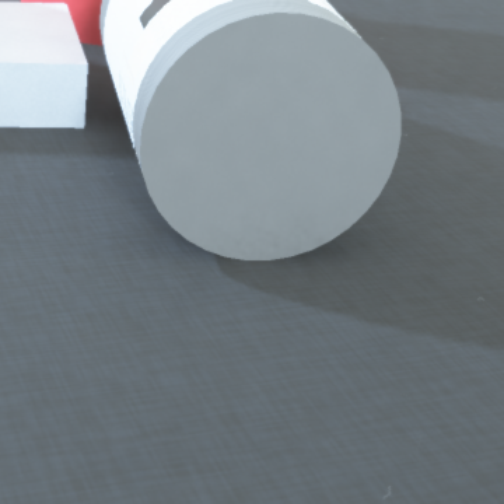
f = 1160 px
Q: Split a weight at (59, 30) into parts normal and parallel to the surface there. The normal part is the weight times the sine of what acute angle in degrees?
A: 90°
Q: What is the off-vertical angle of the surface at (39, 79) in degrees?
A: 0°
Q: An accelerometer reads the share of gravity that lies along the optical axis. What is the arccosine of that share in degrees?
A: 64°
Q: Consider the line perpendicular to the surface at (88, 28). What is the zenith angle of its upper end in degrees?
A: 90°
